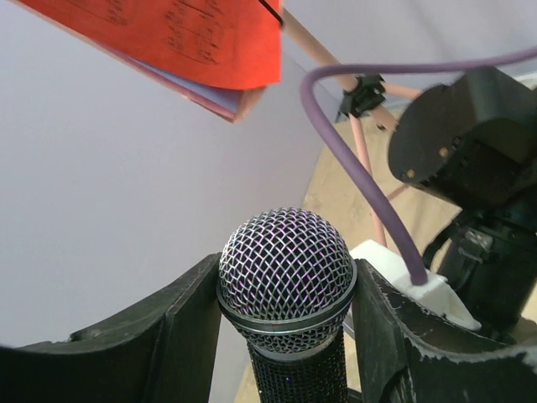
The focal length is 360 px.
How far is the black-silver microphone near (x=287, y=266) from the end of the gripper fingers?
~1.1 in
